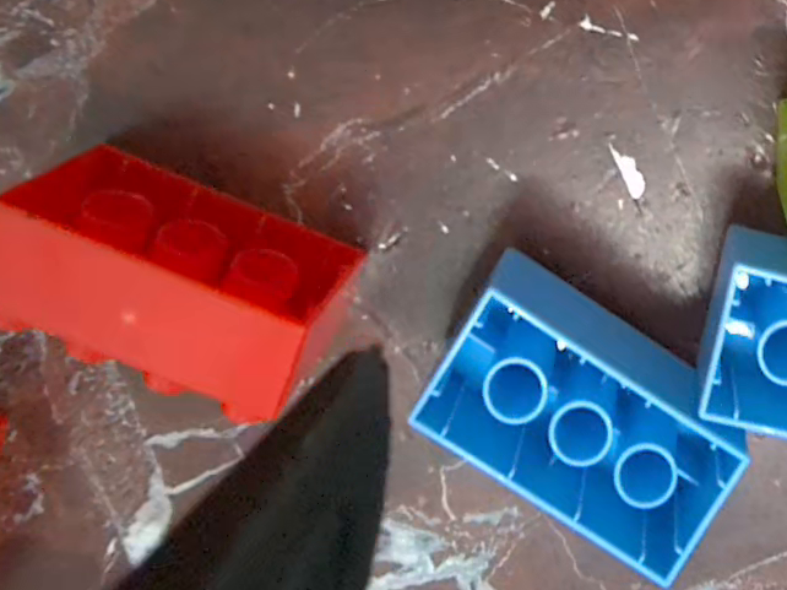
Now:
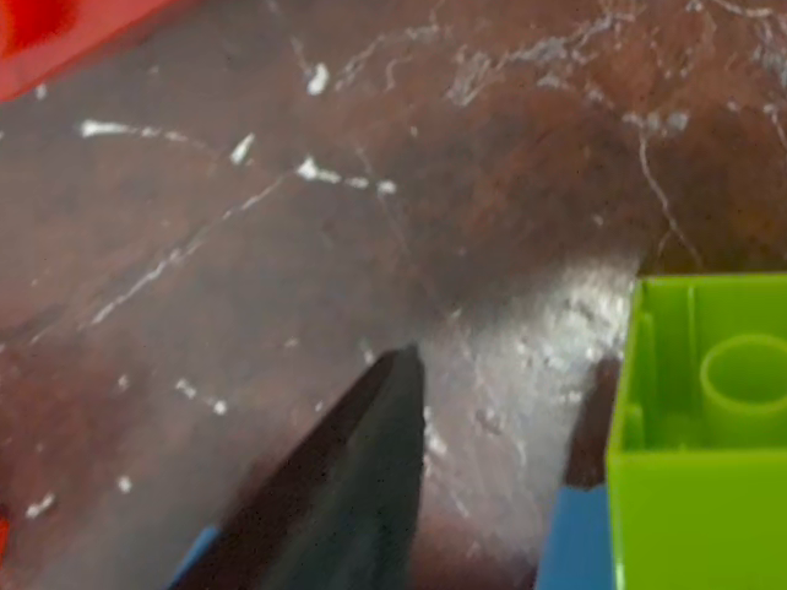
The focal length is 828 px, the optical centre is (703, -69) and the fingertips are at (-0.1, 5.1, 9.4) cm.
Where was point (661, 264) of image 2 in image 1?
out of view
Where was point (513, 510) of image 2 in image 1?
[689, 252]
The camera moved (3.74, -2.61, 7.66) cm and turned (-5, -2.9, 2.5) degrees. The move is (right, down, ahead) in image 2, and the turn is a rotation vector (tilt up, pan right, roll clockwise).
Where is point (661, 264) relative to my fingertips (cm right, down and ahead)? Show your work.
In image 1: out of view, so can't triangulate
Depth: about 11.4 cm
Right of the camera: about -0.6 cm
Down from the camera: about 4.3 cm
From the fingertips = (right, down, depth) - fingertips = (-0.6, 4.3, 11.4) - (-0.1, 5.1, 9.4) = (-0.5, -0.8, 2.0) cm
If I closed now, would that point be between the fingertips? no
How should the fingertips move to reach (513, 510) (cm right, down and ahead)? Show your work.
In image 1: (689, 252)
Lens distortion: small
With the camera's turn undone = (689, 252) rotated by (5, 2.9, -2.5) degrees = (743, 171)
Disparity in y = 171 - 510 = -339 px
Pixels from centre = 171 - (-69) = 240 px
Depth = (focal length * move down - pixels from centre * move ahead) / disparity = (828 * (-2.61) - 240 * 7.66) / (-339) = (-2161.08 - 1838.4) / (-339) = -3999.48 / (-339) = 11.8 cm
Right of the camera: about -2.7 cm
Down from the camera: about 7.7 cm
From the fingertips = (right, down, depth) - fingertips = (-2.7, 7.7, 11.8) - (-0.1, 5.1, 9.4) = (-2.6, 2.6, 2.4) cm
If I closed now, would that point be between the fingertips? no
